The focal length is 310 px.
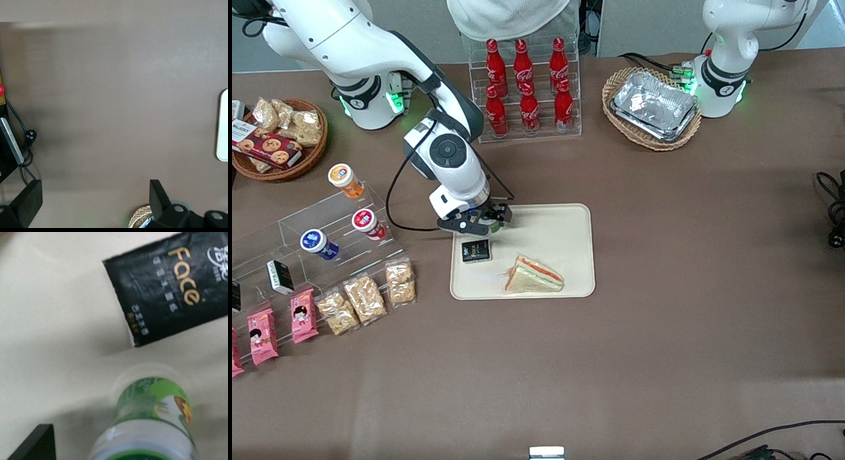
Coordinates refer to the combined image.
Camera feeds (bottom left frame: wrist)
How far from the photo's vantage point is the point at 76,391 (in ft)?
0.725

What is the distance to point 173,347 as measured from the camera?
0.200 m

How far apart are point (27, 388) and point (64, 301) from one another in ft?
0.219

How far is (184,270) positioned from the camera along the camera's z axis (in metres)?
0.161

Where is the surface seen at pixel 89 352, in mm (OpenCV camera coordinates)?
(-15, 4, 212)

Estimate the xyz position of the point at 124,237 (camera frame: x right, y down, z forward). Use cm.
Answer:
(0.6, -6.8, 19.1)

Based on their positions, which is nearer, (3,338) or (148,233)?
(148,233)

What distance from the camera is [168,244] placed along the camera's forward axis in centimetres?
16.1

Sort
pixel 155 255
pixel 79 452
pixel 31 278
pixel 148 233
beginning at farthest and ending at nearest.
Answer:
pixel 79 452 > pixel 31 278 > pixel 148 233 > pixel 155 255

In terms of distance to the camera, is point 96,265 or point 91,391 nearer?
point 96,265

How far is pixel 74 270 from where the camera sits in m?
0.201

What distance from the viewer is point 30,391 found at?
22.7 centimetres

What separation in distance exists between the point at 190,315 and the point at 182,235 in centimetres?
4.4

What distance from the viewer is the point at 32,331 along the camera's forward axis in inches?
8.54

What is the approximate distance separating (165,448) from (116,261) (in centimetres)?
10.0

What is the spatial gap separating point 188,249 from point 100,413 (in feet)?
0.413

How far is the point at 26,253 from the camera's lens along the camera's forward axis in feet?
0.674
